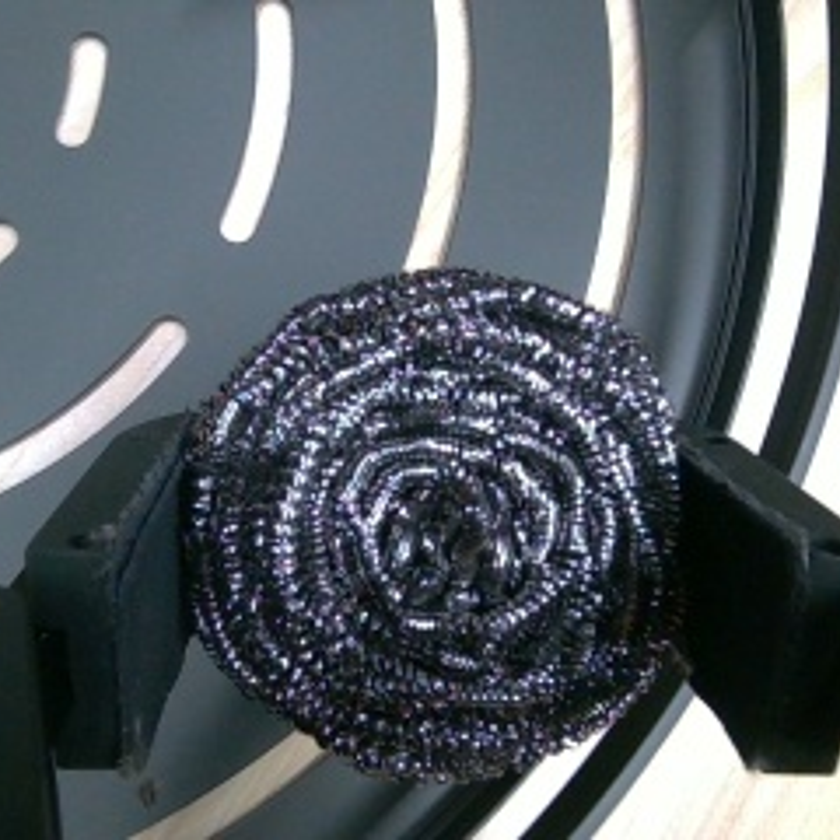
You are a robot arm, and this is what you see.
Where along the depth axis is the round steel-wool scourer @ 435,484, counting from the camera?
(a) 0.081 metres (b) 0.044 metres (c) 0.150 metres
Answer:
a
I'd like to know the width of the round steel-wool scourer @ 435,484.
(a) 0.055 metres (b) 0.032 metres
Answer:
a
